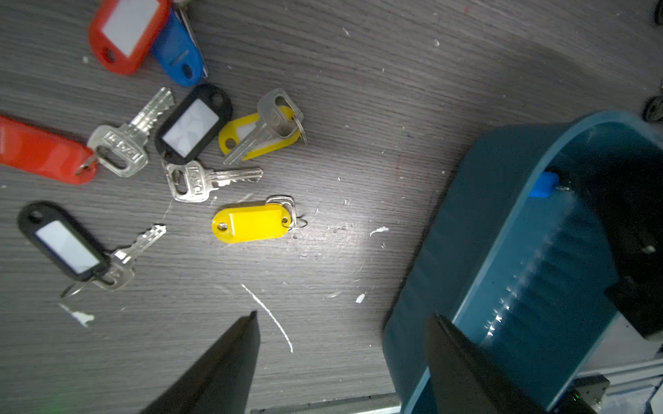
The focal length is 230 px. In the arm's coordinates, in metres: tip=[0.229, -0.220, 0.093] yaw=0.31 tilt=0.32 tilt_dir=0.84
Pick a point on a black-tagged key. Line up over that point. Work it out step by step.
Black-tagged key: pixel (194, 124)
Spot straight below the gripper: (305, 239)
Error right in the picture ≈ -0.059 m
Error up in the picture ≈ 0.076 m
Picture right, in the arm's axes = (cos(yaw), sin(yaw)) = (cos(0.31), sin(0.31)) = (0.952, 0.305)
Picture up, in the arm's axes = (-sin(yaw), cos(yaw)) = (-0.305, 0.952)
Move = error right · picture right + error up · picture up = -0.059 · (0.952, 0.305) + 0.076 · (-0.305, 0.952) = (-0.079, 0.054) m
Goal = tip + move = (0.229, -0.220) + (-0.079, 0.054) = (0.150, -0.166) m
Distance to move = √((-0.079)² + 0.054²) = 0.096 m
Lined up to begin with (within 0.02 m)? 0.096 ≥ 0.02, so no
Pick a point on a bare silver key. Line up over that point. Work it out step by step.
Bare silver key: pixel (201, 180)
Spot straight below the gripper: (305, 239)
Error right in the picture ≈ -0.061 m
Error up in the picture ≈ 0.046 m
Picture right, in the arm's axes = (cos(yaw), sin(yaw)) = (cos(0.31), sin(0.31)) = (0.952, 0.305)
Picture up, in the arm's axes = (-sin(yaw), cos(yaw)) = (-0.305, 0.952)
Move = error right · picture right + error up · picture up = -0.061 · (0.952, 0.305) + 0.046 · (-0.305, 0.952) = (-0.072, 0.025) m
Goal = tip + move = (0.229, -0.220) + (-0.072, 0.025) = (0.157, -0.195) m
Distance to move = √((-0.072)² + 0.025²) = 0.076 m
Lined up to begin with (within 0.02 m)? 0.076 ≥ 0.02, so no
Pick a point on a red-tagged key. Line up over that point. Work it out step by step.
Red-tagged key: pixel (127, 23)
Spot straight below the gripper: (305, 239)
Error right in the picture ≈ -0.077 m
Error up in the picture ≈ 0.117 m
Picture right, in the arm's axes = (cos(yaw), sin(yaw)) = (cos(0.31), sin(0.31)) = (0.952, 0.305)
Picture up, in the arm's axes = (-sin(yaw), cos(yaw)) = (-0.305, 0.952)
Move = error right · picture right + error up · picture up = -0.077 · (0.952, 0.305) + 0.117 · (-0.305, 0.952) = (-0.109, 0.088) m
Goal = tip + move = (0.229, -0.220) + (-0.109, 0.088) = (0.120, -0.132) m
Distance to move = √((-0.109)² + 0.088²) = 0.140 m
Lined up to begin with (within 0.02 m)? 0.140 ≥ 0.02, so no
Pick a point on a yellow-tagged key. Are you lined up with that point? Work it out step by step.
Yellow-tagged key: pixel (238, 128)
Spot straight below the gripper: (305, 239)
Error right in the picture ≈ -0.036 m
Error up in the picture ≈ 0.074 m
Picture right, in the arm's axes = (cos(yaw), sin(yaw)) = (cos(0.31), sin(0.31)) = (0.952, 0.305)
Picture up, in the arm's axes = (-sin(yaw), cos(yaw)) = (-0.305, 0.952)
Move = error right · picture right + error up · picture up = -0.036 · (0.952, 0.305) + 0.074 · (-0.305, 0.952) = (-0.057, 0.059) m
Goal = tip + move = (0.229, -0.220) + (-0.057, 0.059) = (0.172, -0.161) m
Distance to move = √((-0.057)² + 0.059²) = 0.082 m
Lined up (within 0.02 m)? 0.082 ≥ 0.02, so no
